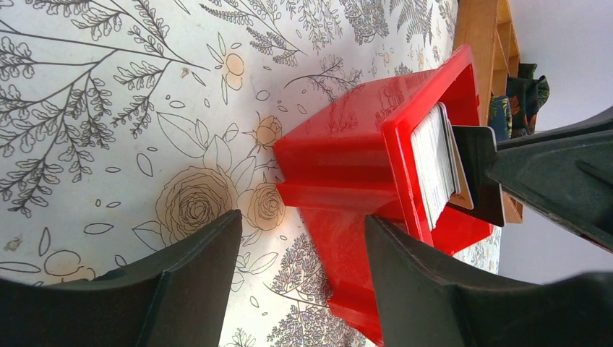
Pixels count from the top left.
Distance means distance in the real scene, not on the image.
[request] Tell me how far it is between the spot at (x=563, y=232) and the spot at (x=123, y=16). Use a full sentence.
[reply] The 3D distance between the spot at (x=563, y=232) and the spot at (x=123, y=16) comes to 84.9 cm.
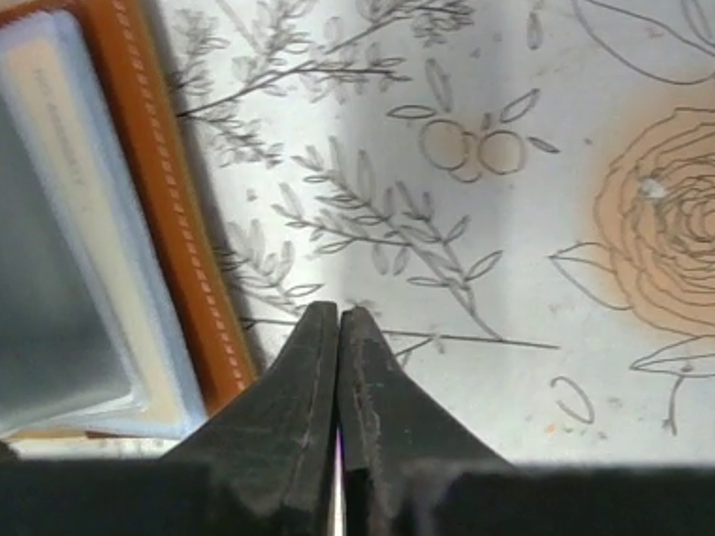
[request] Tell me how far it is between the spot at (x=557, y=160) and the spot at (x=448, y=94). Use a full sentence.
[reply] The 3D distance between the spot at (x=557, y=160) and the spot at (x=448, y=94) comes to 2.2 cm.
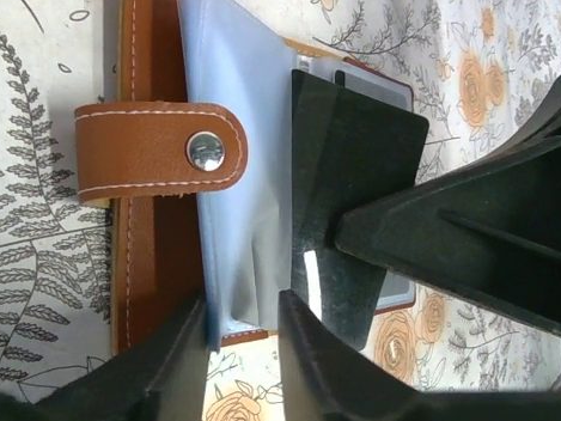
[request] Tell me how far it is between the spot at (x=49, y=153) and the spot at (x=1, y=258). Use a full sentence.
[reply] The 3D distance between the spot at (x=49, y=153) and the spot at (x=1, y=258) comes to 2.7 cm.
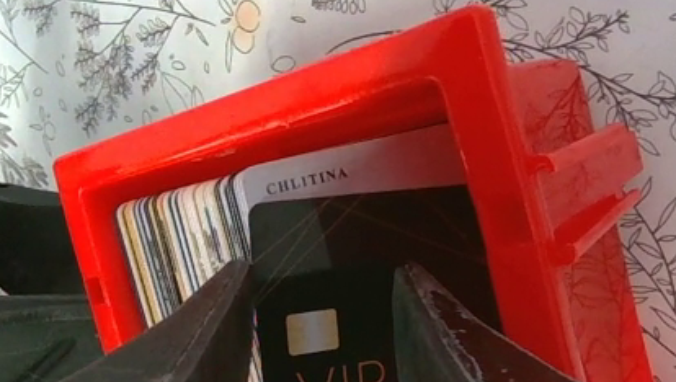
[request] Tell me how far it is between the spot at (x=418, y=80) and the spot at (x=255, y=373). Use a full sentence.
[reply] The 3D distance between the spot at (x=418, y=80) and the spot at (x=255, y=373) comes to 6.6 cm.
